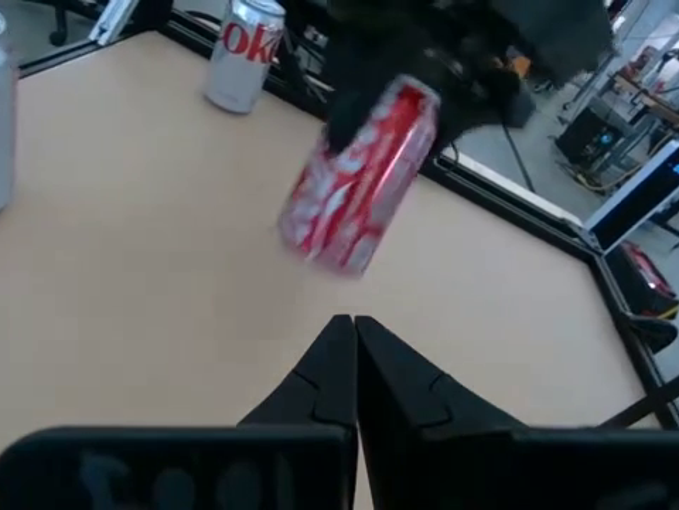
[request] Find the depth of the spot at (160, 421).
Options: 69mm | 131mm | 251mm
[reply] 251mm
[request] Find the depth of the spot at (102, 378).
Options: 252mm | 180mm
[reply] 252mm
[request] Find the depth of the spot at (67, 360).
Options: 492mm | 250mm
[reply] 250mm
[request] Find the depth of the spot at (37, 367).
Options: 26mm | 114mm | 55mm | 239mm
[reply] 239mm
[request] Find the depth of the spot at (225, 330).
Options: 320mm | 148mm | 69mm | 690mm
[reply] 320mm
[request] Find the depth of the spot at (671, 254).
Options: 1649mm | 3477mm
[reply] 3477mm
